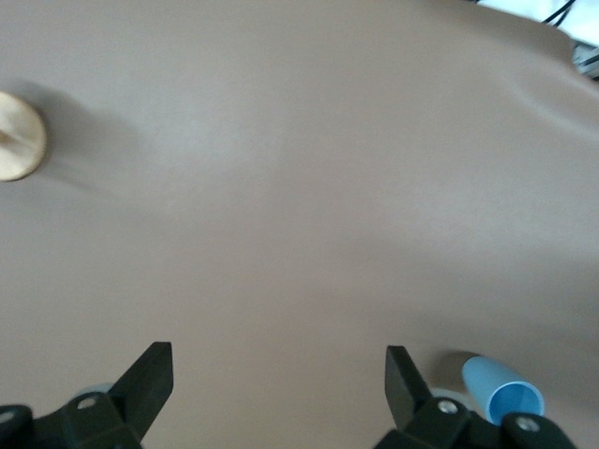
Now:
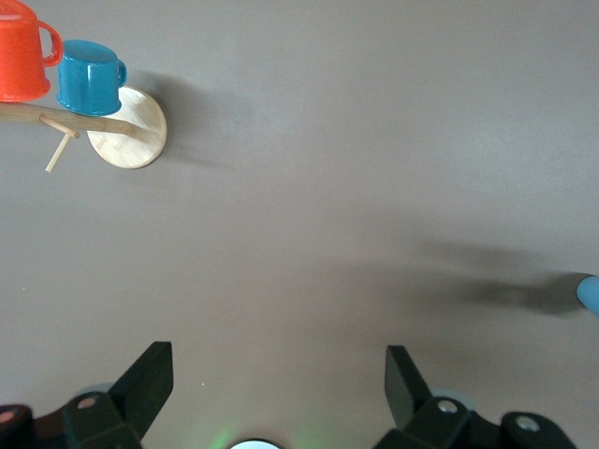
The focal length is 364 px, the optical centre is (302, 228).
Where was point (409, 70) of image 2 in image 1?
[307, 119]
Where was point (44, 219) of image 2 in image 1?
out of view
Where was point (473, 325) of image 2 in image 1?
[354, 395]
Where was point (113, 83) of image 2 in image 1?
out of view
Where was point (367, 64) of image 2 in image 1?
[264, 107]
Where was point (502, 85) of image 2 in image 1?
[400, 147]
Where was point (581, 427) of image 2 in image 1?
out of view
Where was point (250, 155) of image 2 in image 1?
[132, 184]
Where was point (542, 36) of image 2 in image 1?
[441, 105]
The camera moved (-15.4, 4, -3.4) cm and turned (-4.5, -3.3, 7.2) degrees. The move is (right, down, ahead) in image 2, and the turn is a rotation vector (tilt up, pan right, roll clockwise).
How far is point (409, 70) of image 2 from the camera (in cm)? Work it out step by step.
In image 1: (307, 119)
Lens distortion: small
With the camera's turn undone = (307, 119) rotated by (4.5, 3.3, -7.2) degrees = (312, 86)
Shift in x = 312 - 409 = -97 px
Pixels from centre = 312 - 302 = 10 px
Depth = (focal length * move right - pixels from centre * move ahead) / shift = (364 * (-15.4) - 10 * (-3.4)) / (-97) = (-5605.6 - (-34)) / (-97) = -5571.6 / (-97) = 57.4 cm
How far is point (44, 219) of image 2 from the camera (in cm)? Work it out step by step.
In image 1: out of view, so can't triangulate
Depth ~ 63.7 cm
